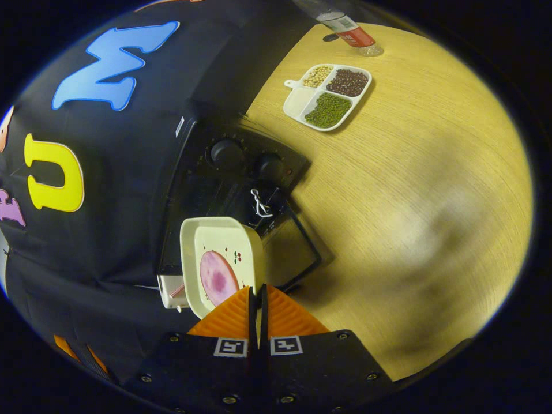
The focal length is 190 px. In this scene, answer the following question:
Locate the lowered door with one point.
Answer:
(302, 244)

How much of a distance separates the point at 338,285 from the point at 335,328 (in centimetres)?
8.5

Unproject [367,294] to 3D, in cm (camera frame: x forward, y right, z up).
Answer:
(19.0, 12.2, -12.5)

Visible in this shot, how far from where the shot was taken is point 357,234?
218 millimetres

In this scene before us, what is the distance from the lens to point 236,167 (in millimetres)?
217

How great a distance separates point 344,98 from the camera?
0.221 meters

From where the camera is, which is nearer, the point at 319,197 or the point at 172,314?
the point at 319,197

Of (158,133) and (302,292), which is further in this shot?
(158,133)

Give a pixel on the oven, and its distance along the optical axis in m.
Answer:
[224,184], 0.234 m

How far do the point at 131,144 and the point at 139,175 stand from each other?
0.119 metres

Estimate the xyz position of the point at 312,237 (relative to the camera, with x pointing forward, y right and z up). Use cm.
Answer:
(27.3, 5.6, -5.3)

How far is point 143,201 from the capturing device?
49.9cm

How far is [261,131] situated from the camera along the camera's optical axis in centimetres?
24.5

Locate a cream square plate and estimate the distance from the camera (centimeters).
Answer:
(224, 241), 17.9 centimeters

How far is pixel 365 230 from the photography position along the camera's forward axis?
21.0cm

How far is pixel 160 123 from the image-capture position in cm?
35.7

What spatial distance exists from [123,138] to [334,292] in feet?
1.983

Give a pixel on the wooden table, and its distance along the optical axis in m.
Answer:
(403, 201), 0.175 m

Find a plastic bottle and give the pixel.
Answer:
(345, 27)

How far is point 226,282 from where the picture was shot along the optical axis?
17.2 cm

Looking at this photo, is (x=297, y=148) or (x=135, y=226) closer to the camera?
(x=297, y=148)

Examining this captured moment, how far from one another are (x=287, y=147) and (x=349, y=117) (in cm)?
11.4
